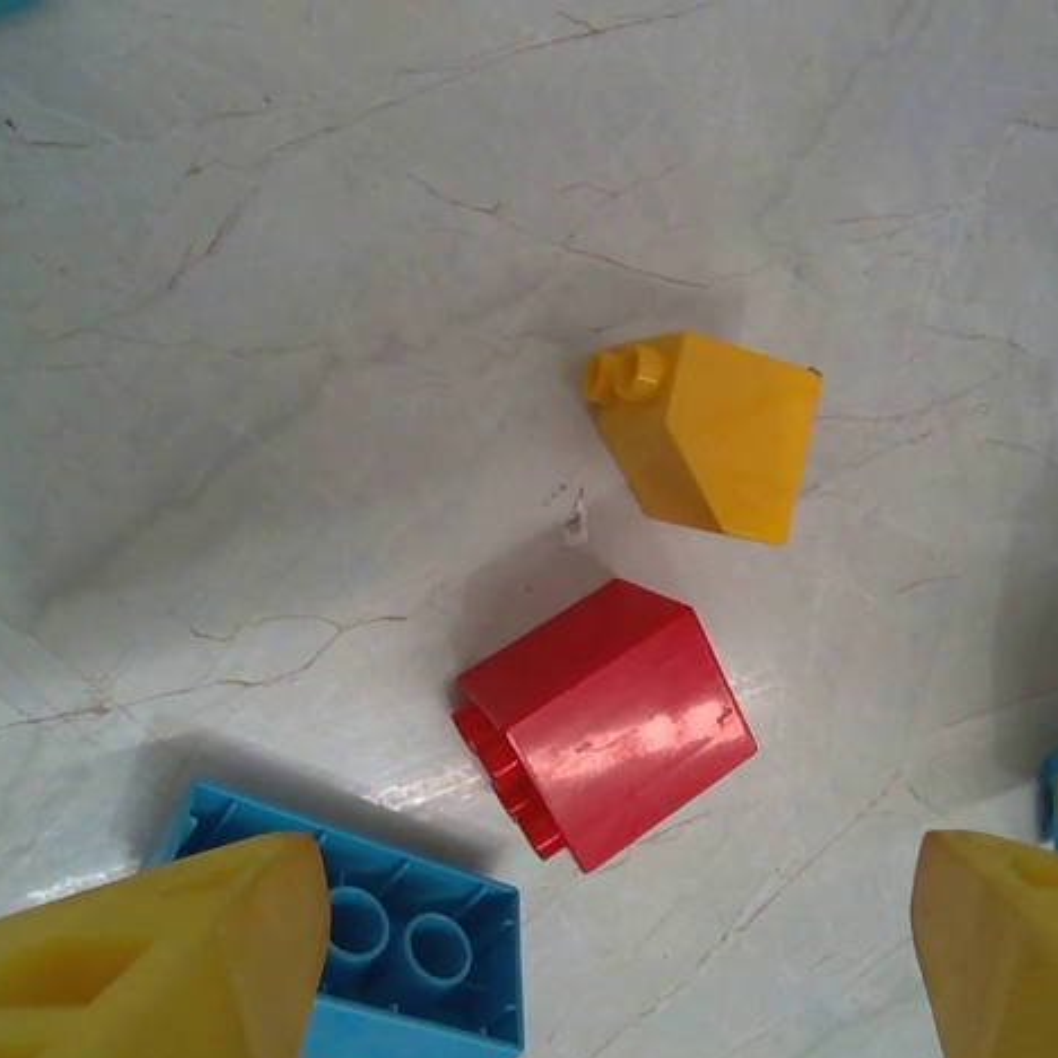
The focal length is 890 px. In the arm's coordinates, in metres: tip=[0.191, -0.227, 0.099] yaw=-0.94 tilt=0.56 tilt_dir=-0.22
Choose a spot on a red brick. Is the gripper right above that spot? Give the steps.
Red brick: at (606, 720)
Where the gripper would land: (427, 696)
Gap right in the image: about 0.022 m
Gap up in the image: about 0.001 m
Image right, in the arm's axes = (cos(yaw), sin(yaw)) = (cos(-0.94), sin(-0.94)) = (0.590, -0.808)
Image up, in the arm's axes = (-sin(yaw), cos(yaw)) = (0.808, 0.590)
Move = gap right * image right + gap up * image up = 0.022 * (0.590, -0.808) + 0.001 * (0.808, 0.590) = (0.014, -0.017) m
Goal = tip + move = (0.191, -0.227) + (0.014, -0.017) = (0.205, -0.244) m
Length of the move = sqrt(0.014^2 + (-0.017)^2) = 0.022 m
Lined up (within 0.02 m)? 0.022 >= 0.02, so no
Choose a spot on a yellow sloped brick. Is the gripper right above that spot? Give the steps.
Yellow sloped brick: at (710, 430)
Where the gripper would land: (427, 696)
Gap right in the image: about 0.041 m
Gap up in the image: about 0.049 m
Image right, in the arm's axes = (cos(yaw), sin(yaw)) = (cos(-0.94), sin(-0.94)) = (0.590, -0.808)
Image up, in the arm's axes = (-sin(yaw), cos(yaw)) = (0.808, 0.590)
Move = gap right * image right + gap up * image up = 0.041 * (0.590, -0.808) + 0.049 * (0.808, 0.590) = (0.064, -0.004) m
Goal = tip + move = (0.191, -0.227) + (0.064, -0.004) = (0.255, -0.231) m
Length of the move = sqrt(0.064^2 + (-0.004)^2) = 0.064 m
Lined up (within 0.02 m)? 0.064 >= 0.02, so no
